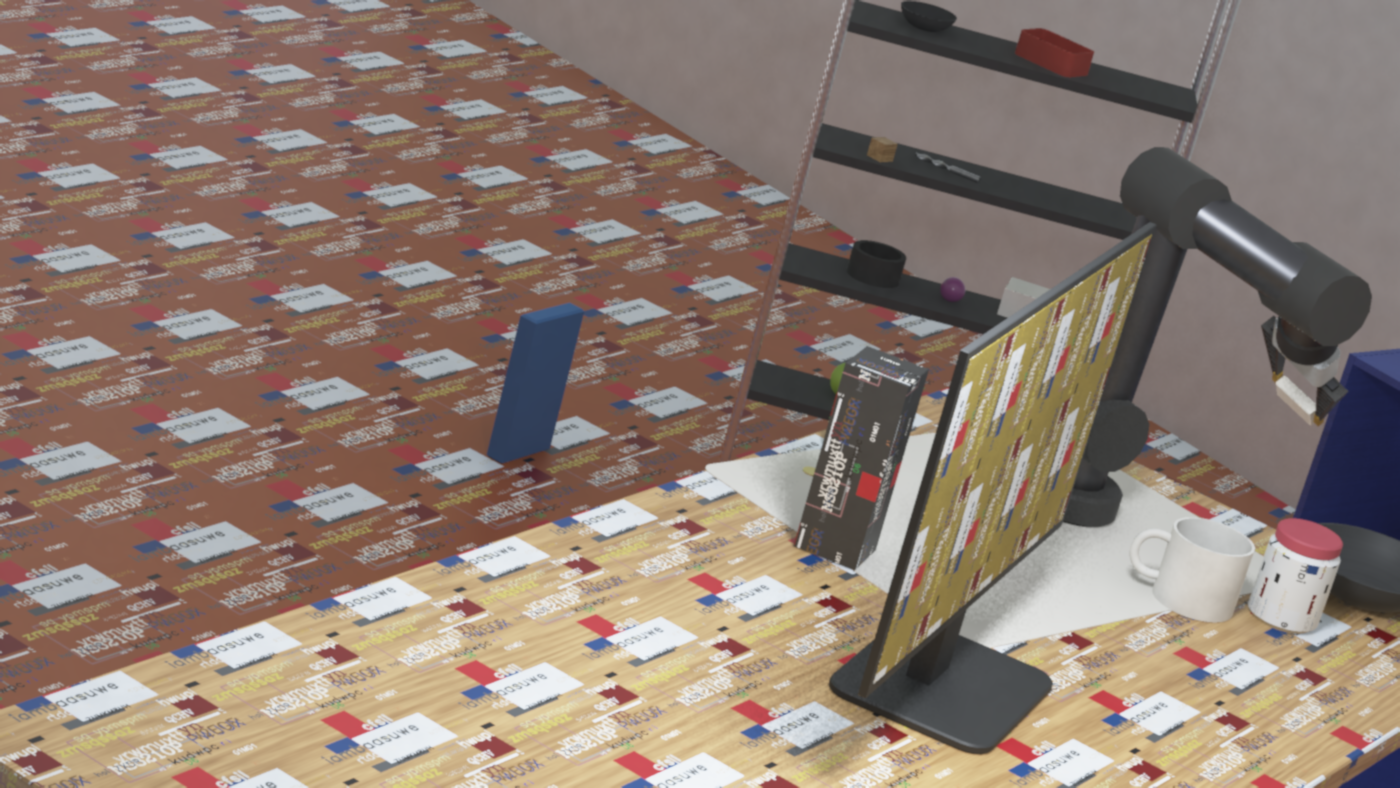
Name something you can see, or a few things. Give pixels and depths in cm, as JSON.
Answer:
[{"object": "box", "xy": [860, 457], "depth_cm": 338.6}, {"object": "jar", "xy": [1296, 576], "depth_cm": 352.5}]

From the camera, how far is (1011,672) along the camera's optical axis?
326.8 cm

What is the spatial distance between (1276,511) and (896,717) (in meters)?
3.469

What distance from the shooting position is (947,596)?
308.1 cm

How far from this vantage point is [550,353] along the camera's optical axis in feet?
18.807

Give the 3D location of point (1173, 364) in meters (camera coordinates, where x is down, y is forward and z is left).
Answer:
(-0.059, 6.706, -0.952)

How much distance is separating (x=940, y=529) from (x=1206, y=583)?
0.637 metres

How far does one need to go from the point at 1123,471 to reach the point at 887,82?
3.475m

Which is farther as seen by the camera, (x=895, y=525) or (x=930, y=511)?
(x=895, y=525)

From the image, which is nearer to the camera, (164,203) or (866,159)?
(866,159)

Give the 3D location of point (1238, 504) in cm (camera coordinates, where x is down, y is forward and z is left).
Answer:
(21.4, 644.8, -104.2)

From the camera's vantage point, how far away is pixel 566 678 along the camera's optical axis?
9.987 ft

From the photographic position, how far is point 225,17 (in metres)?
7.721

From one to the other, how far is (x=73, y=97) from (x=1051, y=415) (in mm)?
4154

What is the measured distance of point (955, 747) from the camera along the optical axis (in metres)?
3.105

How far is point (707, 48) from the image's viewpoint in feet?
25.238

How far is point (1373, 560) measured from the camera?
375.5cm

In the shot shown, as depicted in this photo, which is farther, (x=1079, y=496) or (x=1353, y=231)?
(x=1353, y=231)
